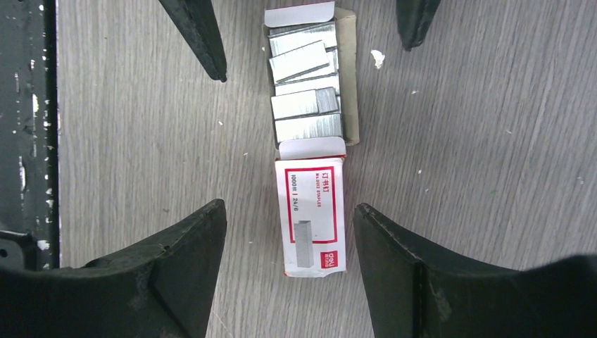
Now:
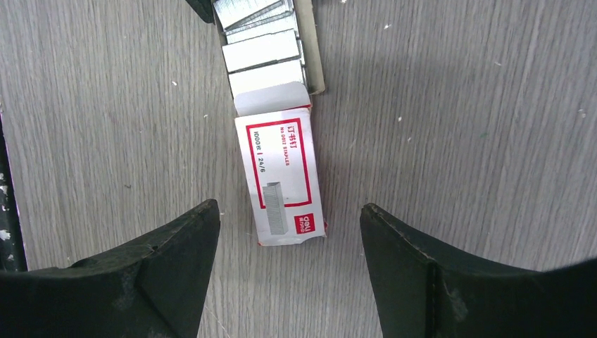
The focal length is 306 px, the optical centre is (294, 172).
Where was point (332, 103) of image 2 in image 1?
[361, 153]
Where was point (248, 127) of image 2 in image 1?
[287, 170]
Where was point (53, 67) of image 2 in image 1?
[112, 99]
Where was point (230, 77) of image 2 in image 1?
[276, 123]
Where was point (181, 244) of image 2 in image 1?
on the gripper
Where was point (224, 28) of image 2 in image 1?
[275, 81]
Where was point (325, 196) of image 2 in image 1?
[348, 236]
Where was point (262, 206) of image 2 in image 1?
[292, 241]
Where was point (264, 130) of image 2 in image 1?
[301, 174]
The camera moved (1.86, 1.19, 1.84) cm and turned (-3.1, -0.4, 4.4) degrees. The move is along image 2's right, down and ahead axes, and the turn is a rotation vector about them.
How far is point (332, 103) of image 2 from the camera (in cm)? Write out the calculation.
Match in image 1: (361, 153)
Lens distortion: small
Without the rotation = (361, 153) rotated by (3.1, 0.4, -4.4) degrees = (361, 131)
Parallax in x = 361 - 332 = 29 px
Pixels from centre = 361 - 294 = 67 px
Depth = (focal length * move right - pixels from centre * move ahead) / parallax = (306 * 1.86 - 67 * 1.84) / 29 = (569.16 - 123.28) / 29 = 445.88 / 29 = 15.4 cm
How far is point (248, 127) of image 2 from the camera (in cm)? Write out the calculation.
Match in image 1: (287, 170)
Lens distortion: small
Without the rotation = (287, 170) rotated by (3.1, 0.4, -4.4) degrees = (288, 154)
Parallax in x = 288 - 248 = 40 px
Pixels from centre = 288 - 294 = -6 px
Depth = (focal length * move right - pixels from centre * move ahead) / parallax = (306 * 1.86 - (-6) * 1.84) / 40 = (569.16 - (-11.04)) / 40 = 580.2 / 40 = 14.5 cm
